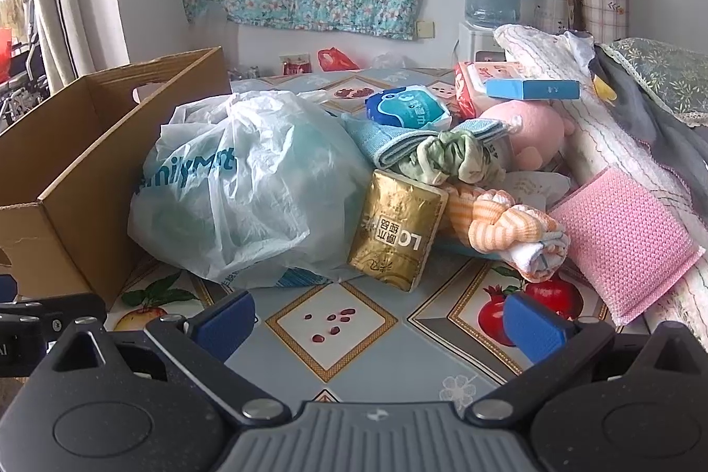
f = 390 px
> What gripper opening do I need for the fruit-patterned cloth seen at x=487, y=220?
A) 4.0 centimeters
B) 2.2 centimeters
A) 4.0 centimeters
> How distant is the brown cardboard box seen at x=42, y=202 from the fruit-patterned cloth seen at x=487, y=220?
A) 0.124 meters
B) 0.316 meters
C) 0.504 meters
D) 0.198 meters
B) 0.316 meters
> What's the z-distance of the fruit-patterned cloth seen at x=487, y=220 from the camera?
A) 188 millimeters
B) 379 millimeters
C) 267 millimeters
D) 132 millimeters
C) 267 millimeters
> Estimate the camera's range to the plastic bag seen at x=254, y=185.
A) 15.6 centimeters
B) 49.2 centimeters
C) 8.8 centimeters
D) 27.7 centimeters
D) 27.7 centimeters
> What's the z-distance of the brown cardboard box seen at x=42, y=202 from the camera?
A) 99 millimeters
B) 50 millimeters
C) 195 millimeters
C) 195 millimeters
